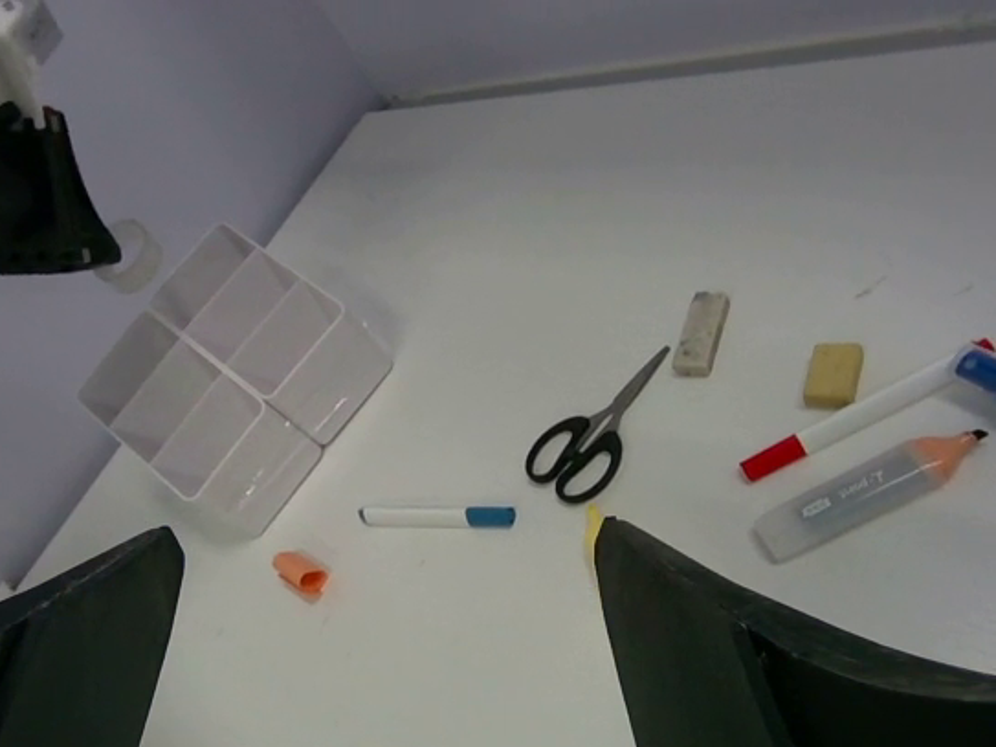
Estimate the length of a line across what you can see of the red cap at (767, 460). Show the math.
Actual size ~ 3.0 cm
Opposite edges: (744, 473), (801, 444)
Size in the image = sqrt((801 - 744)**2 + (473 - 444)**2) = 64 px
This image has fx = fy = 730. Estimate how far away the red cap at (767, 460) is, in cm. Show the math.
Depth = focal length * actual size / size in the image = 730 * 3.0 / 64 = 34.2 cm
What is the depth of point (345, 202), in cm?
79.3
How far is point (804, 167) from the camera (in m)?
0.453
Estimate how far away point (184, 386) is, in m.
0.587
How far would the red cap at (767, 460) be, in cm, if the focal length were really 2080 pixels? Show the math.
Depth = focal length * actual size / size in the image = 2080 * 3.0 / 64 = 97.5 cm
